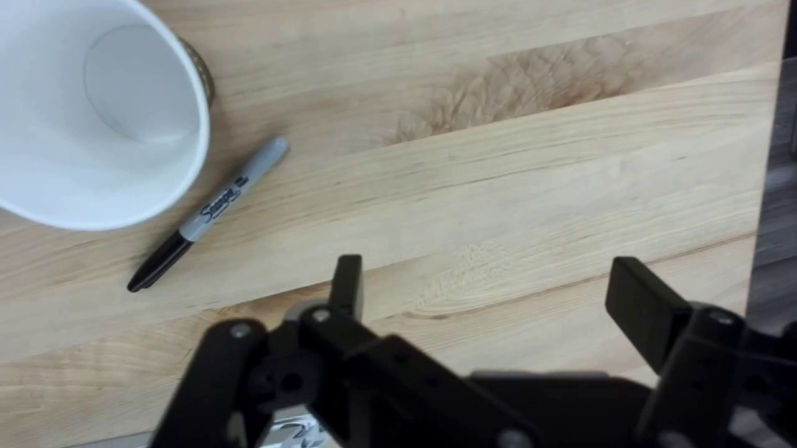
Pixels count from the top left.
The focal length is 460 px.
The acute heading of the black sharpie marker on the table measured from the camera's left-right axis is 41°.
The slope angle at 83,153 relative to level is 86°.
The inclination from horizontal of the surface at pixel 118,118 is 4°.
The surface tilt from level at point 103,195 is 85°.
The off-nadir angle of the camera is 24°.
